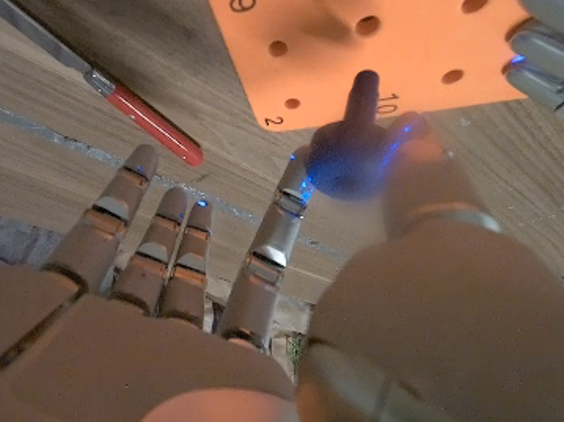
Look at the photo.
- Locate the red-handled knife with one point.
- (153, 127)
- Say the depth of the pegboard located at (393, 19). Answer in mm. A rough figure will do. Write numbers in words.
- One hundred sixty-six millimetres.
